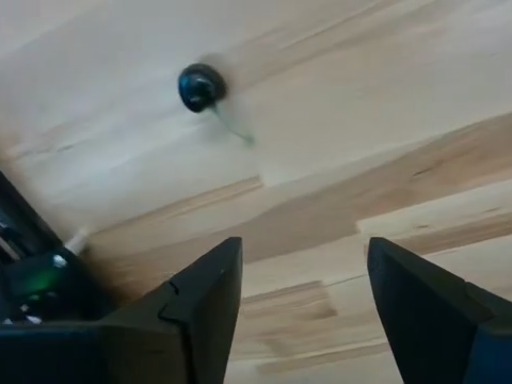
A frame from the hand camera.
- claw tip to the dark berry @ x=200, y=86 distance: 11.8 cm.
